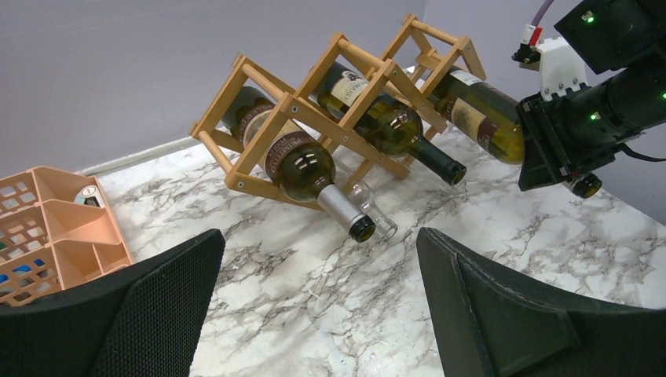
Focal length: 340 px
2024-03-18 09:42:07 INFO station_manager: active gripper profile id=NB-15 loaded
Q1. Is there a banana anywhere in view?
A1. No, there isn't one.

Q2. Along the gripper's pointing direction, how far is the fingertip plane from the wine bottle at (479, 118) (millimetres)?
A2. 288

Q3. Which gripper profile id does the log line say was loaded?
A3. NB-15

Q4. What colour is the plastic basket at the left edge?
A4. The basket is a pinkish orange.

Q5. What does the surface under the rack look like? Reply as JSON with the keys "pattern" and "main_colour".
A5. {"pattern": "marble", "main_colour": "white"}

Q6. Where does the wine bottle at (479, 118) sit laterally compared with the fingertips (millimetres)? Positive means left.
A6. -203

